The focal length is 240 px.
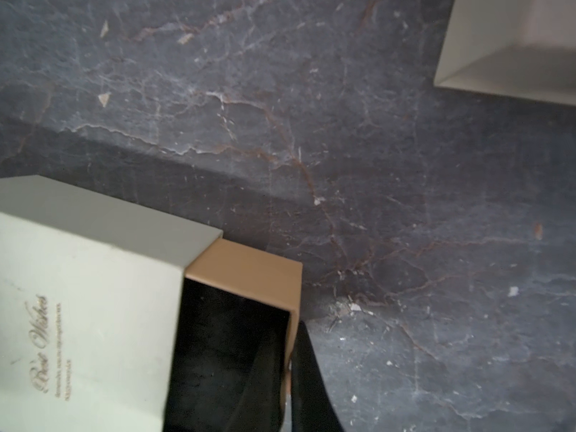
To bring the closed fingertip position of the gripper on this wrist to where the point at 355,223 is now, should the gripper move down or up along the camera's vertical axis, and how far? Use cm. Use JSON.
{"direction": "up", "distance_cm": 4.6}

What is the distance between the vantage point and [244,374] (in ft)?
0.349

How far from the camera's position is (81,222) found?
0.278 ft

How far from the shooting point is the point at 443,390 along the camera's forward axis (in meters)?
0.118

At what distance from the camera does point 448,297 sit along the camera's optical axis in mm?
107

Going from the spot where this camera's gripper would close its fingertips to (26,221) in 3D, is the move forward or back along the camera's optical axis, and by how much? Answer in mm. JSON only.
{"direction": "back", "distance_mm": 20}

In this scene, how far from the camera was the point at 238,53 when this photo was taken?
0.298 feet

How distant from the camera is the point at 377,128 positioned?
94mm

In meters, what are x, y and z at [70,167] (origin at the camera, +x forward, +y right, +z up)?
(0.106, -0.099, 0.020)

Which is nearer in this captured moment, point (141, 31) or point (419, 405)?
point (141, 31)

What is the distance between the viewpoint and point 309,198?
0.334 ft

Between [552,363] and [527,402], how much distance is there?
21 millimetres

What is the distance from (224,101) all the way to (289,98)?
2.6 centimetres

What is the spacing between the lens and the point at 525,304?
106 mm

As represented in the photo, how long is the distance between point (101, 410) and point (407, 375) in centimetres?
13.1

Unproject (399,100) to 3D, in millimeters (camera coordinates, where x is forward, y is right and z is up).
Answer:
(91, 42, 40)

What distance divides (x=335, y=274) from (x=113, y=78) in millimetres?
121

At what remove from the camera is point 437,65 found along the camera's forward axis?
0.087 metres

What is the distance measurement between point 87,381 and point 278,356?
75 millimetres

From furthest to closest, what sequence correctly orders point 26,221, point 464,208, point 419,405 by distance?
1. point 419,405
2. point 464,208
3. point 26,221

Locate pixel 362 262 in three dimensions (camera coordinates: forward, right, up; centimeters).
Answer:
(10.7, 3.2, -1.9)

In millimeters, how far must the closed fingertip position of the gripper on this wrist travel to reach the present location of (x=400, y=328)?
55

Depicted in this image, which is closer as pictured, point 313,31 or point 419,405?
point 313,31

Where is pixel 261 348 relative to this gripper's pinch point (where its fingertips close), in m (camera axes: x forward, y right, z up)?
(-0.014, -0.007, 0.007)

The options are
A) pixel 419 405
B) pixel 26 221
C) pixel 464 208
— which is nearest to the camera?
pixel 26 221

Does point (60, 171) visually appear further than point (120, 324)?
Yes

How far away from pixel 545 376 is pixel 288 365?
119mm
